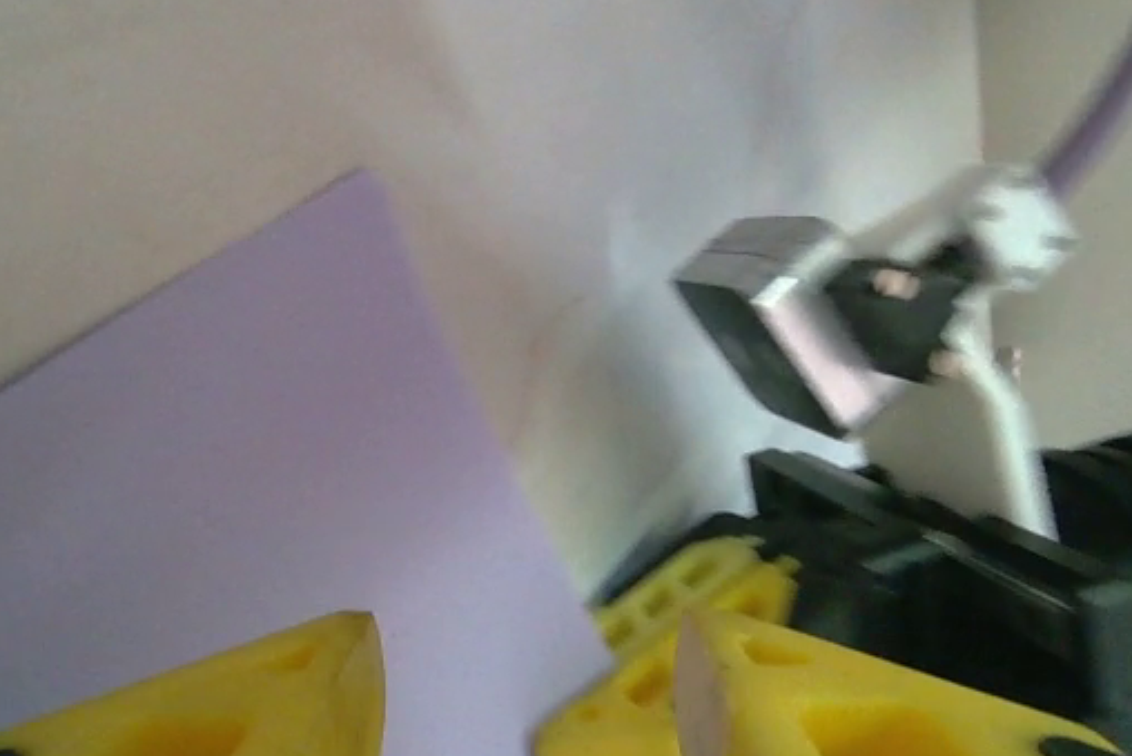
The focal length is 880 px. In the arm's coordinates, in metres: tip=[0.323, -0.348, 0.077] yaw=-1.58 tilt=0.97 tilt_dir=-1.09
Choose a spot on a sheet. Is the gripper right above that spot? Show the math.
Sheet: at (201, 487)
Going straight down, the gripper lands at: (209, 552)
Offset right in the picture ≈ -0.001 m
Offset up in the picture ≈ 0.010 m
Picture right, in the arm's axes = (cos(yaw), sin(yaw)) = (cos(-1.58), sin(-1.58)) = (-0.009, -1.000)
Picture up, in the arm's axes = (-sin(yaw), cos(yaw)) = (1.000, -0.009)
Move = offset right × picture right + offset up × picture up = -0.001 × (-0.009, -1.000) + 0.010 × (1.000, -0.009) = (0.010, 0.001) m
Target = tip + move = (0.323, -0.348) + (0.010, 0.001) = (0.333, -0.347) m
Length of the move = √(0.010² + 0.001²) = 0.010 m
Lined up (within 0.02 m)? 0.010 < 0.02, so yes
